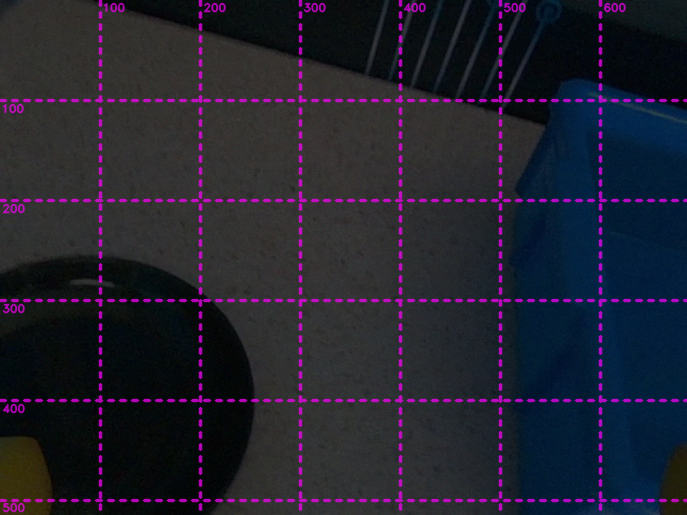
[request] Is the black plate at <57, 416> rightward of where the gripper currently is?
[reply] No
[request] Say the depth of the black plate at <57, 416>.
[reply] 26.4 cm
